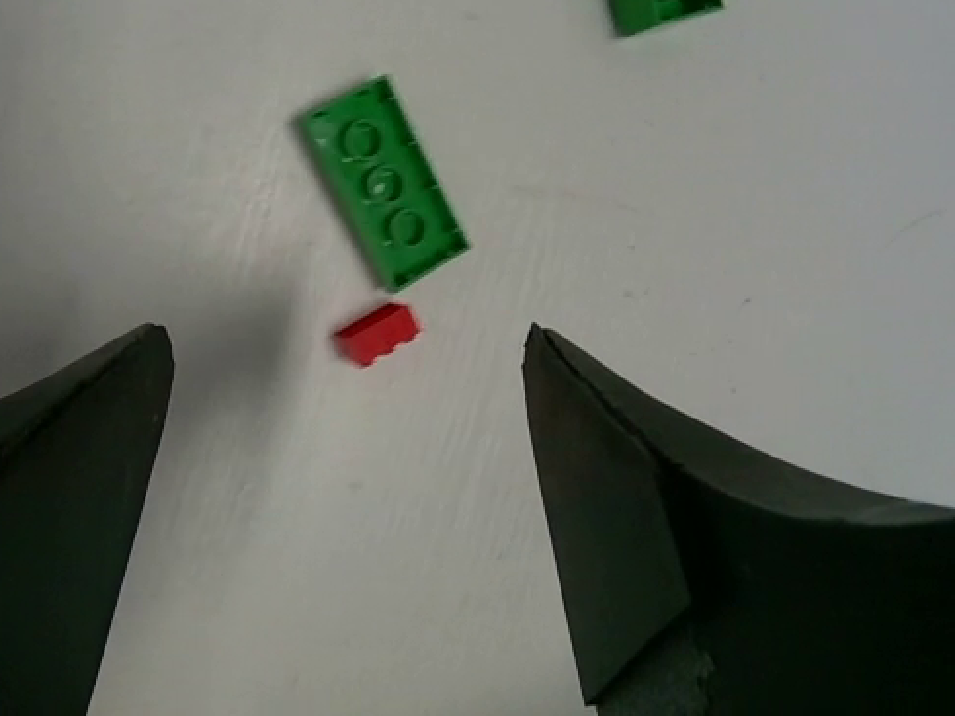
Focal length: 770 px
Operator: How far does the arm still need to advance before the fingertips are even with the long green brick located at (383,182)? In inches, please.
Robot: 3.8 inches
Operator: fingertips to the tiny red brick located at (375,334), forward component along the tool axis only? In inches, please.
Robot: 2.1 inches
